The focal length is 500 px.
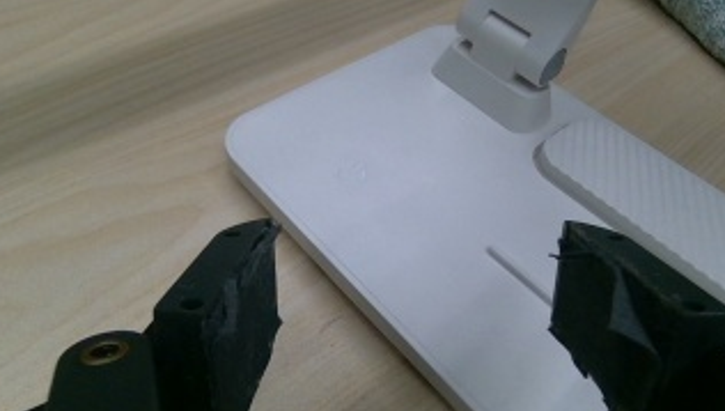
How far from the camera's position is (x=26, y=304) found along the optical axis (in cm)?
13.6

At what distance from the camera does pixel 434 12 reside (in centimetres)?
25.8

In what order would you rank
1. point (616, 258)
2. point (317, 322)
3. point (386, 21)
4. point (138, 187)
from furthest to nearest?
point (386, 21)
point (138, 187)
point (317, 322)
point (616, 258)

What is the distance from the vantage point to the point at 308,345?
13.5 cm

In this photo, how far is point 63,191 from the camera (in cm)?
16.2

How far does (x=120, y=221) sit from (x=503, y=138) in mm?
132

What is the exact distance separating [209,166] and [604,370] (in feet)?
0.459

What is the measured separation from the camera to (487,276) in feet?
0.462

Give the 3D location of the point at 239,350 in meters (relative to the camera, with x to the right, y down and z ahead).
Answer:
(-0.018, 0.021, 0.072)

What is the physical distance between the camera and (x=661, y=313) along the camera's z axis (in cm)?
6.3

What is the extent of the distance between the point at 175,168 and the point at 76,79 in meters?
0.065

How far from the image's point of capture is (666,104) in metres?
0.227

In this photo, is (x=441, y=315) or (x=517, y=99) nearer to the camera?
(x=441, y=315)

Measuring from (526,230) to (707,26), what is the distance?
196mm

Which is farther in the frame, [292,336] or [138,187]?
[138,187]

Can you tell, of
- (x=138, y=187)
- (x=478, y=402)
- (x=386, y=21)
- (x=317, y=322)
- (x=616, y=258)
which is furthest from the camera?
(x=386, y=21)

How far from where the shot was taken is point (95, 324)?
134mm

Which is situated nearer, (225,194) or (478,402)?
(478,402)

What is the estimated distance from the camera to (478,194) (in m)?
0.161

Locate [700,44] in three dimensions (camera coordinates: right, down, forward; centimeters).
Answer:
(18.4, -8.7, 26.8)

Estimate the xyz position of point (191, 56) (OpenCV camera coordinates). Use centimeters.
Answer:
(-7.2, -6.3, 21.5)

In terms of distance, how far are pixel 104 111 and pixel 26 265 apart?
0.068m

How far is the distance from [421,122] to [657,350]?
12.7cm
